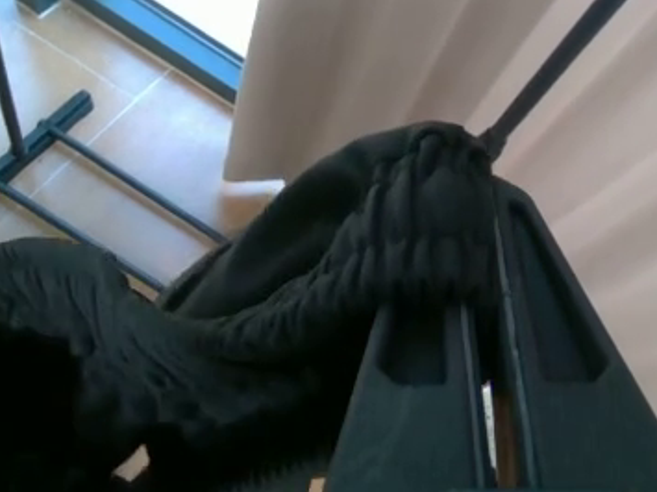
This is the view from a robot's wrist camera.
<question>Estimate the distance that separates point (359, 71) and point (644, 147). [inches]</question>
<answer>I'd say 18.0 inches.</answer>
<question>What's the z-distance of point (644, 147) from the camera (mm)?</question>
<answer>It's 798 millimeters away.</answer>
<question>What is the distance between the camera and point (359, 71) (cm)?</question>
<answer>Roughly 97.6 centimeters.</answer>
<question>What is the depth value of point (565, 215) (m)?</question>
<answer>Somewhere near 0.980 meters.</answer>
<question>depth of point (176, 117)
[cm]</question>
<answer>153.1 centimeters from the camera.</answer>
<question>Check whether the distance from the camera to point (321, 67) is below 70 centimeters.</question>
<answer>no</answer>
